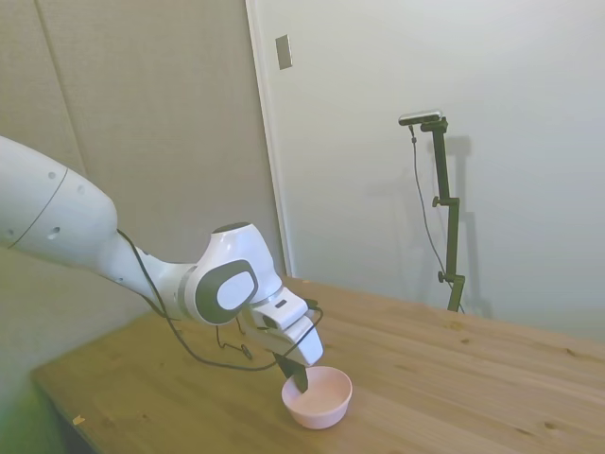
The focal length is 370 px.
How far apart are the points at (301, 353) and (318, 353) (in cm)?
3.1
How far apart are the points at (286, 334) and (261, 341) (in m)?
0.14
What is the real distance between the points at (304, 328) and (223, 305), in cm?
14.4
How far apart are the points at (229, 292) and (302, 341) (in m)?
0.15
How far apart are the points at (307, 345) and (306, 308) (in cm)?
5.8
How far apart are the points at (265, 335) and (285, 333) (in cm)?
10.2
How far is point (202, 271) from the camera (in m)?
0.55
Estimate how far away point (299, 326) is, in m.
0.60
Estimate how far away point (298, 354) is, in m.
0.62
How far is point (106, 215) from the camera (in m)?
0.44
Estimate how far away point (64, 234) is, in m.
0.40
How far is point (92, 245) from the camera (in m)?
0.43
